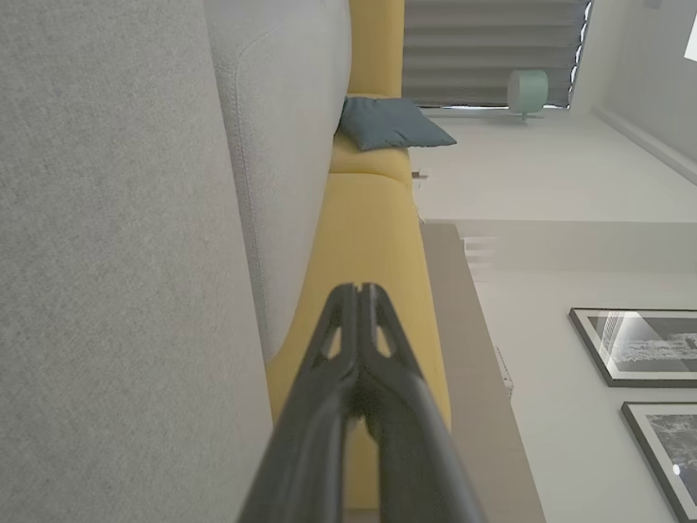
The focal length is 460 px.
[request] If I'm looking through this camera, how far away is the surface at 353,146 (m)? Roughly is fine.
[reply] 1.93 meters or so.
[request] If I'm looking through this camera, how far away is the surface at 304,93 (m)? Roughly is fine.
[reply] 0.94 meters or so.
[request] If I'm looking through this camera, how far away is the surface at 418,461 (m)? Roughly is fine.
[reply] 0.06 meters or so.
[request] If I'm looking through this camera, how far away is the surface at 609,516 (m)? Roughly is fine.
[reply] 1.23 meters or so.
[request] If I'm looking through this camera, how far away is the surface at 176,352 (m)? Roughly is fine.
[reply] 0.29 meters or so.
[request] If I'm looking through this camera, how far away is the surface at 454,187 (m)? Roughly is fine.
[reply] 2.41 meters or so.
